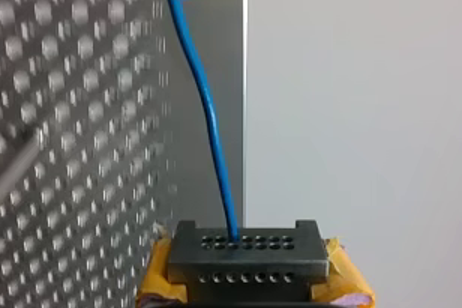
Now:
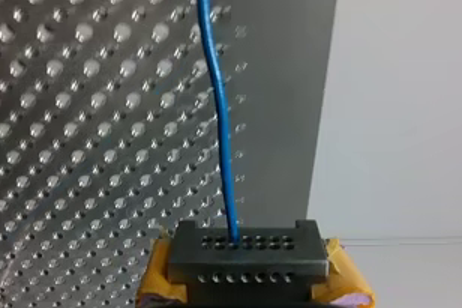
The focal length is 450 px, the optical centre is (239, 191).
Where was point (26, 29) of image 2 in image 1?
[21, 269]
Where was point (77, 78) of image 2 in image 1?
[57, 296]
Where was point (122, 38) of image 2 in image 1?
[91, 270]
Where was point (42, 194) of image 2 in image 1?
out of view
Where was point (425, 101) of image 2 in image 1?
hidden
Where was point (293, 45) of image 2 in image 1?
hidden
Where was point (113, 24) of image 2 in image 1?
[84, 262]
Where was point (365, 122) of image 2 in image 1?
hidden
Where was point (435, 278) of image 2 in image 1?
out of view
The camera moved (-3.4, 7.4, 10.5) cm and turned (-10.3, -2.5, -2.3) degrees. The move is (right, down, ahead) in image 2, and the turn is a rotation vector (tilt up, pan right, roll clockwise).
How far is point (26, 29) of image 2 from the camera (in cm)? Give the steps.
Match in image 1: (21, 269)
Lens distortion: small
Without the rotation = (21, 269) rotated by (10.3, 2.5, 2.3) degrees = (46, 179)
Disparity in y = 179 − 29 = 150 px
Pixels from centre = 179 − 191 = -12 px
Depth = (focal length × move down − pixels from centre × move ahead) / disparity = (450 × 7.4 − (-12) × 10.5) / 150 = (3330 − (-126)) / 150 = 3456 / 150 = 23.0 cm
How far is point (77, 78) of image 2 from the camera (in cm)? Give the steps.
Match in image 1: (57, 296)
Lens distortion: small
Without the rotation = (57, 296) rotated by (10.3, 2.5, 2.3) degrees = (81, 206)
Disparity in y = 206 − 78 = 128 px
Pixels from centre = 206 − 191 = 15 px
Depth = (focal length × move down − pixels from centre × move ahead) / disparity = (450 × 7.4 − 15 × 10.5) / 128 = (3330 − 157.5) / 128 = 3172.5 / 128 = 24.8 cm
